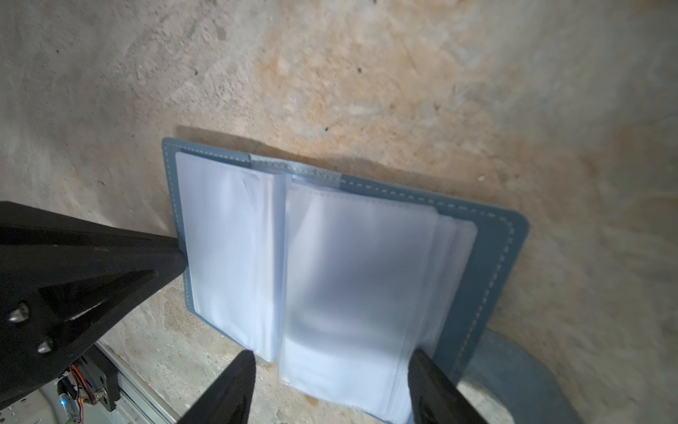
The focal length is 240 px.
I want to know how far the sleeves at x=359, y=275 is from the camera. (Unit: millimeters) About 91 millimeters.
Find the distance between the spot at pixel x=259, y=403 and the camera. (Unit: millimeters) That's 162 millimeters.
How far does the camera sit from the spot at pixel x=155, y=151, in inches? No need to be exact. Roughly 6 inches from the viewpoint.
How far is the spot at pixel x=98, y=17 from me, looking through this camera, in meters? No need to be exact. It's 0.13 meters away.
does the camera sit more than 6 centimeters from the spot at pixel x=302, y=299 yes
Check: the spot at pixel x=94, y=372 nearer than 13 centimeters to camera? no
